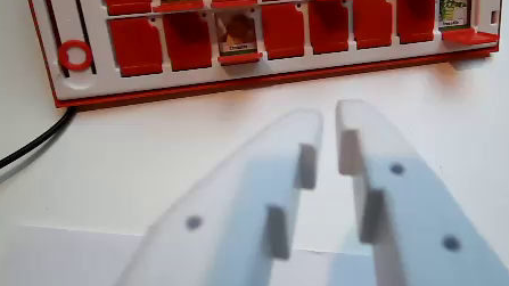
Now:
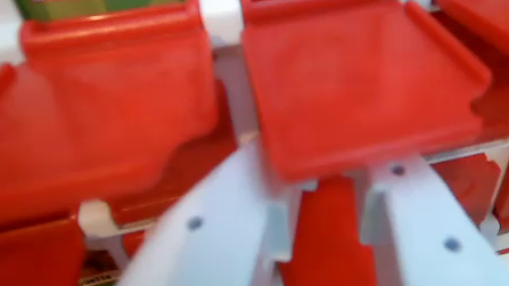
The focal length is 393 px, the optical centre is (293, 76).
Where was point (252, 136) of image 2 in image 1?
out of view
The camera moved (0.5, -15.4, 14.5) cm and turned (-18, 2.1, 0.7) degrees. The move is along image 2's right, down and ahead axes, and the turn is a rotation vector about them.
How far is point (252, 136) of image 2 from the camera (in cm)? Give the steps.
In image 1: out of view, so can't triangulate
Estimated depth ≈ 7.8 cm
